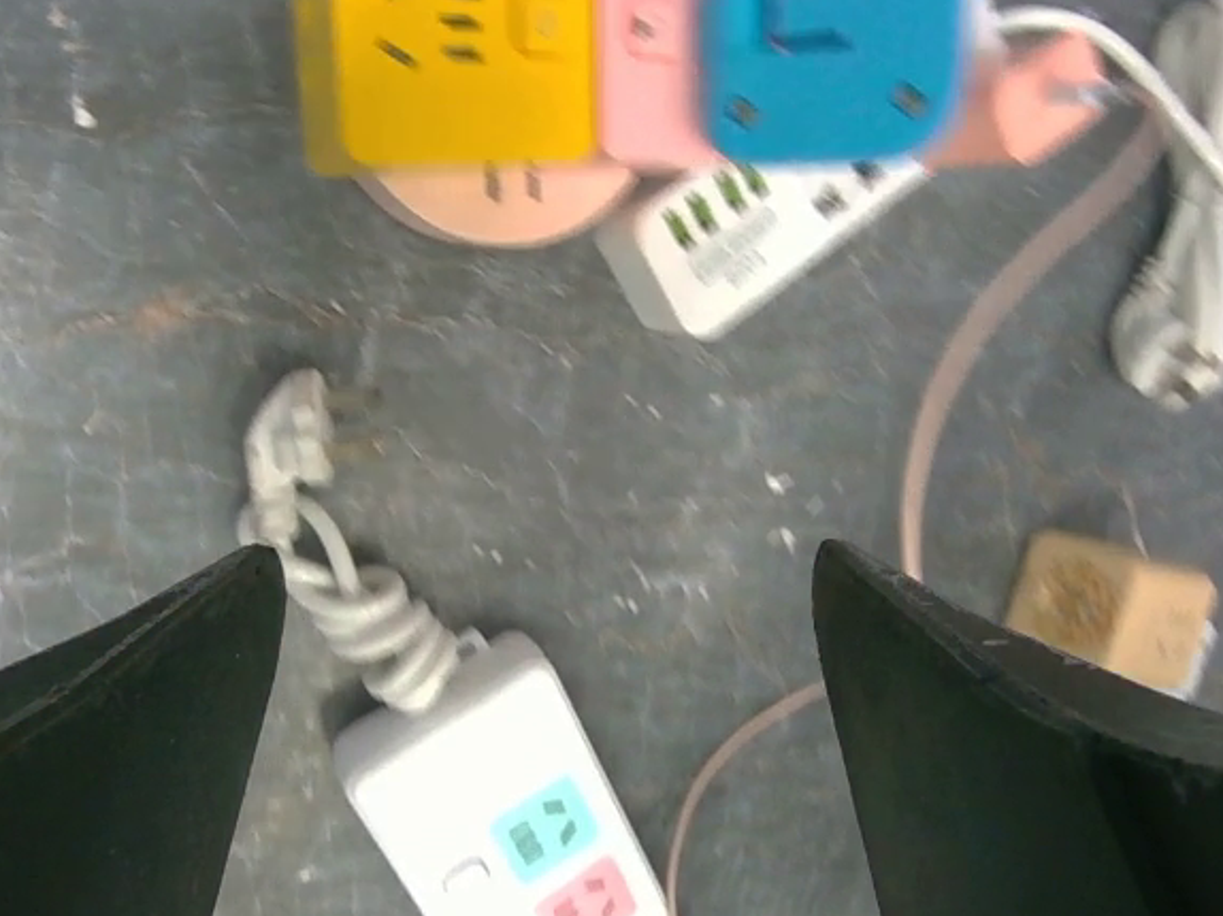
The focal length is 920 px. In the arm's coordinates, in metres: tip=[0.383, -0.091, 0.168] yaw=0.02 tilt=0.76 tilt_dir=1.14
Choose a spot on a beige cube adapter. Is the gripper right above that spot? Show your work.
Beige cube adapter: at (1115, 608)
Going straight down, the gripper lands at: (355, 415)
Gap right in the picture ≈ 0.304 m
Gap up in the picture ≈ -0.097 m
Picture right, in the arm's axes = (cos(yaw), sin(yaw)) = (cos(0.02), sin(0.02)) = (1.000, 0.020)
Picture up, in the arm's axes = (-sin(yaw), cos(yaw)) = (-0.020, 1.000)
Move = gap right × picture right + gap up × picture up = 0.304 × (1.000, 0.020) + (-0.097) × (-0.020, 1.000) = (0.306, -0.091) m
Goal = tip + move = (0.383, -0.091) + (0.306, -0.091) = (0.689, -0.182) m
Length of the move = √(0.306² + (-0.091)²) = 0.319 m
Lined up (within 0.02 m)? 0.319 ≥ 0.02, so no
